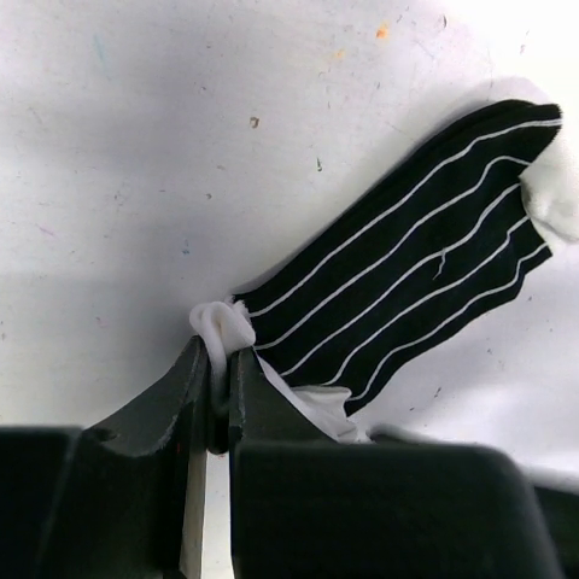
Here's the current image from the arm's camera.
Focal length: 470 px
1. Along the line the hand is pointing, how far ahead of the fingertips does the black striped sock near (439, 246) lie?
0.041 m.
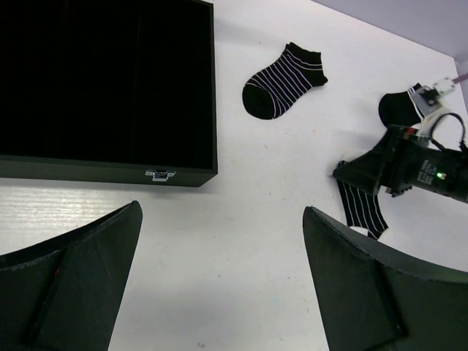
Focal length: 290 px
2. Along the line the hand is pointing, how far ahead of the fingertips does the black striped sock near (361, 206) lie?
0.203 m.
